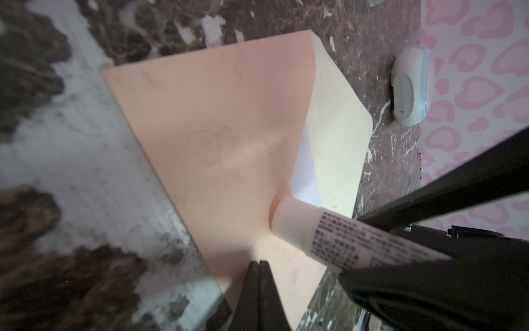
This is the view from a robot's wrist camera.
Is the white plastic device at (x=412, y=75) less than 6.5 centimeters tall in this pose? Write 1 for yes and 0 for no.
1
